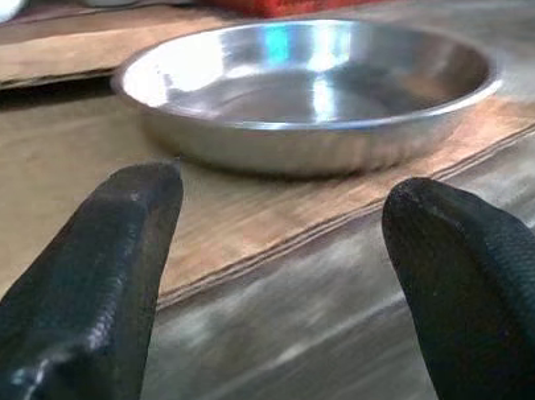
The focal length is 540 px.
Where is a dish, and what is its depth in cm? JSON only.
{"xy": [311, 91], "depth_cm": 27.9}
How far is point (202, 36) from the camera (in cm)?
29.0
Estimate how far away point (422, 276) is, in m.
0.09
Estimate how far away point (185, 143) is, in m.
0.20
